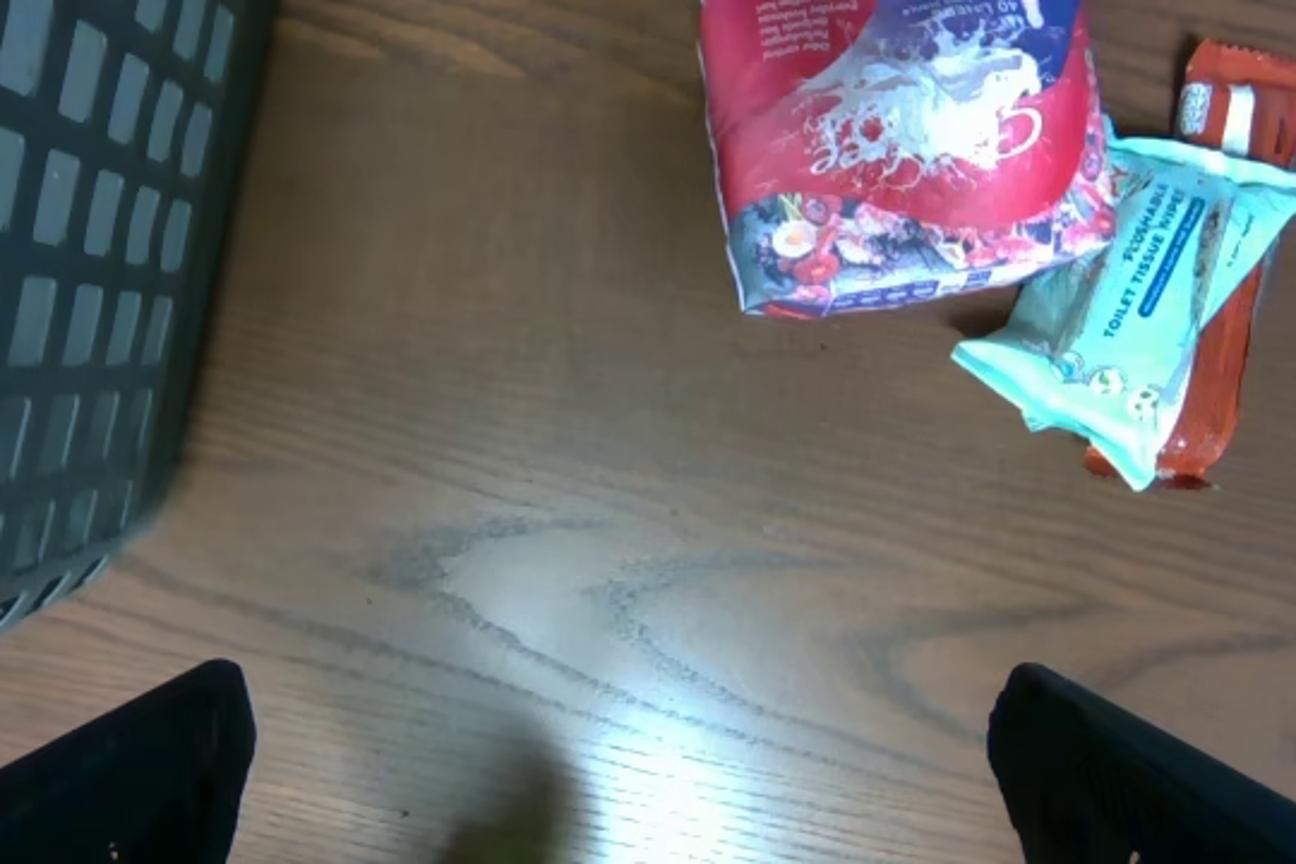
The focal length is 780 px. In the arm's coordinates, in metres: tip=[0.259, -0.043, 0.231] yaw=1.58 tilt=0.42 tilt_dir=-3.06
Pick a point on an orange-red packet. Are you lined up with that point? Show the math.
Orange-red packet: pixel (1242, 94)
Going straight down, the gripper lands at: (630, 492)
Offset right in the picture ≈ 0.233 m
Offset up in the picture ≈ 0.159 m
Picture right, in the arm's axes = (cos(yaw), sin(yaw)) = (cos(1.58), sin(1.58)) = (-0.009, 1.000)
Picture up, in the arm's axes = (-sin(yaw), cos(yaw)) = (-1.000, -0.009)
Move = offset right × picture right + offset up × picture up = 0.233 × (-0.009, 1.000) + 0.159 × (-1.000, -0.009) = (-0.161, 0.232) m
Goal = tip + move = (0.259, -0.043) + (-0.161, 0.232) = (0.098, 0.189) m
Length of the move = √((-0.161)² + 0.232²) = 0.282 m
Lined up (within 0.02 m)? 0.282 ≥ 0.02, so no
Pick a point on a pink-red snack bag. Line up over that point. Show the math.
Pink-red snack bag: pixel (915, 183)
Going straight down, the gripper lands at: (630, 492)
Offset right in the picture ≈ 0.097 m
Offset up in the picture ≈ 0.114 m
Picture right, in the arm's axes = (cos(yaw), sin(yaw)) = (cos(1.58), sin(1.58)) = (-0.009, 1.000)
Picture up, in the arm's axes = (-sin(yaw), cos(yaw)) = (-1.000, -0.009)
Move = offset right × picture right + offset up × picture up = 0.097 × (-0.009, 1.000) + 0.114 × (-1.000, -0.009) = (-0.115, 0.096) m
Goal = tip + move = (0.259, -0.043) + (-0.115, 0.096) = (0.144, 0.053) m
Length of the move = √((-0.115)² + 0.096²) = 0.150 m
Already lined up (within 0.02 m)? 0.150 ≥ 0.02, so no
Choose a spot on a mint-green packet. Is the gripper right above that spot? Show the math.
Mint-green packet: pixel (1086, 358)
Going straight down, the gripper lands at: (630, 492)
Offset right in the picture ≈ 0.165 m
Offset up in the picture ≈ 0.055 m
Picture right, in the arm's axes = (cos(yaw), sin(yaw)) = (cos(1.58), sin(1.58)) = (-0.009, 1.000)
Picture up, in the arm's axes = (-sin(yaw), cos(yaw)) = (-1.000, -0.009)
Move = offset right × picture right + offset up × picture up = 0.165 × (-0.009, 1.000) + 0.055 × (-1.000, -0.009) = (-0.056, 0.165) m
Goal = tip + move = (0.259, -0.043) + (-0.056, 0.165) = (0.203, 0.122) m
Length of the move = √((-0.056)² + 0.165²) = 0.174 m
Lined up (within 0.02 m)? 0.174 ≥ 0.02, so no
